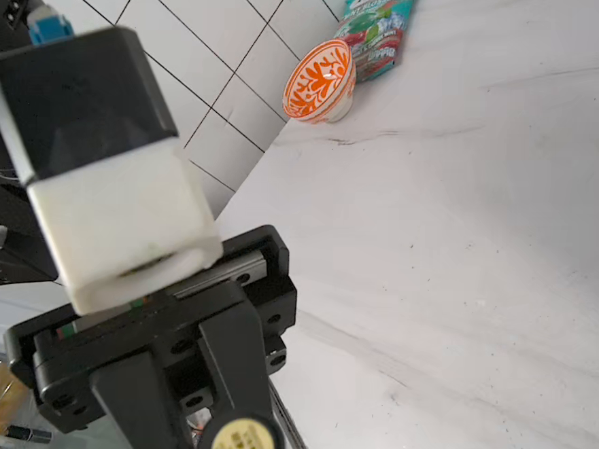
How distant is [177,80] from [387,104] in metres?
0.305

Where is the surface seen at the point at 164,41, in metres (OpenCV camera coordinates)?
(-0.188, -0.230, 0.662)

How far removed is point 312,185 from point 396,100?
14.9 cm

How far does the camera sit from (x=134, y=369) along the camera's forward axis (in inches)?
5.45

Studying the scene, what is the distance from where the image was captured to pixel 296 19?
0.737m

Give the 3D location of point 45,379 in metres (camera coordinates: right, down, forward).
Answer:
(-0.082, 0.047, 0.140)

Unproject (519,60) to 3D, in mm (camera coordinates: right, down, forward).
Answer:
(233, -159, 515)

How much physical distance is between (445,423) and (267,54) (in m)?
0.563

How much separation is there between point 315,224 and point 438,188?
17.1 centimetres

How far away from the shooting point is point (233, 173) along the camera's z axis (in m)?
0.799

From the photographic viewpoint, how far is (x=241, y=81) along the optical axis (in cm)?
73.7

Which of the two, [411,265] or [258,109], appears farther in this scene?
[258,109]

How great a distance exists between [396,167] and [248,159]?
0.315 m

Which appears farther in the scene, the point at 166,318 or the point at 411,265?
the point at 411,265

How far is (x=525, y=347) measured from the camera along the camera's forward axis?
379mm

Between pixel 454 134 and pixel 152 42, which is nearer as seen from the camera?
pixel 454 134

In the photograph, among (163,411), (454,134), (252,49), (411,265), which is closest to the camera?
(163,411)

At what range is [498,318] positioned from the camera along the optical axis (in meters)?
0.404

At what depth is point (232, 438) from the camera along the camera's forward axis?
0.094 m

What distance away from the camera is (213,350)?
0.440 ft

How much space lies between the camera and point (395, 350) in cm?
45.4

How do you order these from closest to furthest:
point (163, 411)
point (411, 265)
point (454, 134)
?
point (163, 411) < point (411, 265) < point (454, 134)

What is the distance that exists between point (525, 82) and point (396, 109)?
0.155m
